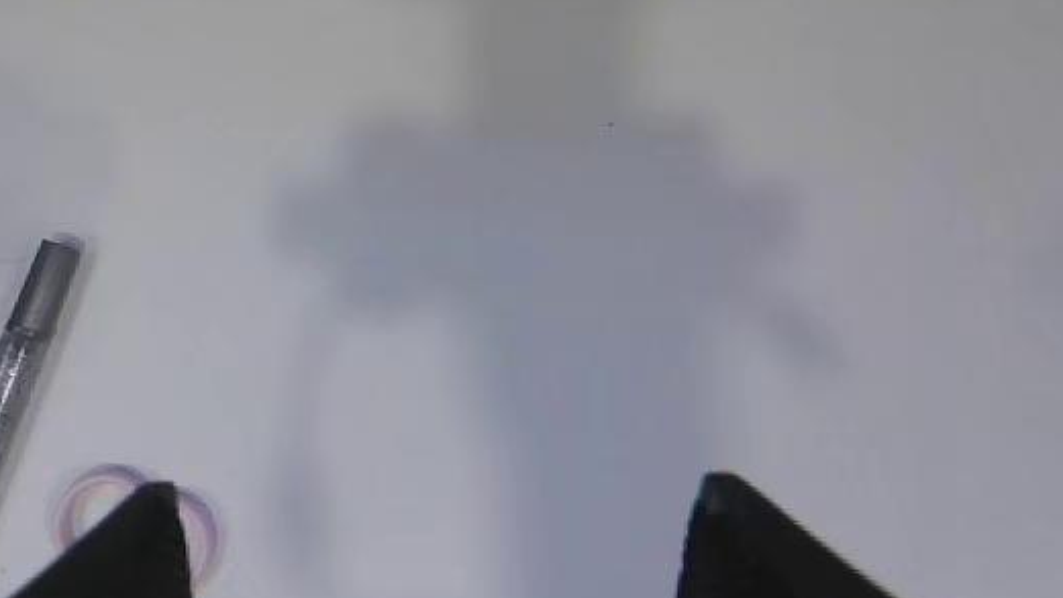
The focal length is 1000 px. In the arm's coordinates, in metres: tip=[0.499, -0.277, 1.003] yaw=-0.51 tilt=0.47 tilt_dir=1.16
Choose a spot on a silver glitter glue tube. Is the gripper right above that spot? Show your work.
Silver glitter glue tube: at (1, 401)
Going straight down, the gripper lands at: (451, 396)
Gap right in the picture: about -0.148 m
Gap up in the picture: about 0.001 m
Picture right, in the arm's axes = (cos(yaw), sin(yaw)) = (cos(-0.51), sin(-0.51)) = (0.873, -0.488)
Picture up, in the arm's axes = (-sin(yaw), cos(yaw)) = (0.488, 0.873)
Move = gap right * picture right + gap up * picture up = -0.148 * (0.873, -0.488) + 0.001 * (0.488, 0.873) = (-0.129, 0.073) m
Goal = tip + move = (0.499, -0.277) + (-0.129, 0.073) = (0.370, -0.204) m
Length of the move = sqrt((-0.129)^2 + 0.073^2) = 0.148 m
Lined up (within 0.02 m)? 0.148 >= 0.02, so no
